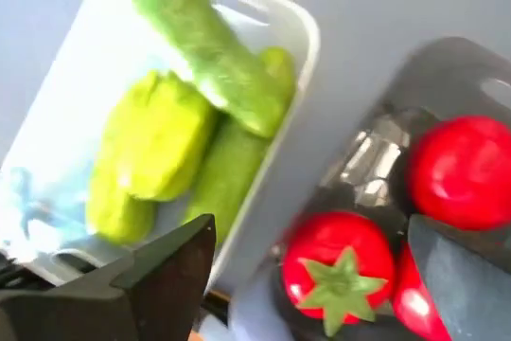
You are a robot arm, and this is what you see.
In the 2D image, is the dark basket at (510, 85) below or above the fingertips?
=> In the 2D image, the dark basket at (510, 85) is above the fingertips.
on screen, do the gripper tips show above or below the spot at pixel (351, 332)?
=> The gripper tips appear above the spot at pixel (351, 332) in the photo.
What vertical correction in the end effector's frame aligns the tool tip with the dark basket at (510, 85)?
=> It's 4.0 cm up in the gripper's frame.
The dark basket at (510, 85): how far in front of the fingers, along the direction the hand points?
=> It's 13.7 cm.
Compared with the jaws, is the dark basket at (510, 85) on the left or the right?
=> The dark basket at (510, 85)? right.
